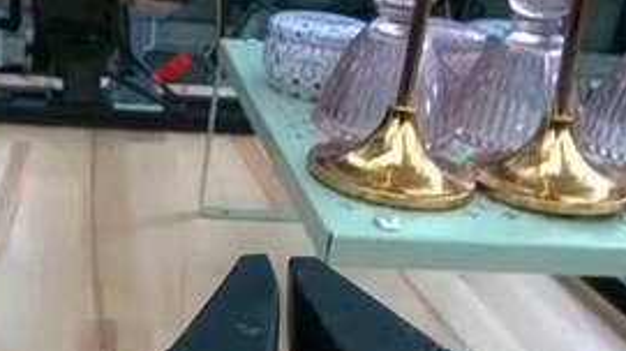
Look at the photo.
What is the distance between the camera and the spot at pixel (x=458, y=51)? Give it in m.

Somewhere near 0.376 m.

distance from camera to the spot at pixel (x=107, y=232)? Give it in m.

Roughly 0.518 m.

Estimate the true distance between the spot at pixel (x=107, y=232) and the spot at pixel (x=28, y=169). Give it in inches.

I'd say 5.1 in.

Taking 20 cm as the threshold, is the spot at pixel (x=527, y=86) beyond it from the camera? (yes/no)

Yes.

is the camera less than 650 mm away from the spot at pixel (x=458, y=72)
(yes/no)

Yes.

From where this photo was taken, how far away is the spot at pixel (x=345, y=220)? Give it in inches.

10.4 in, roughly.

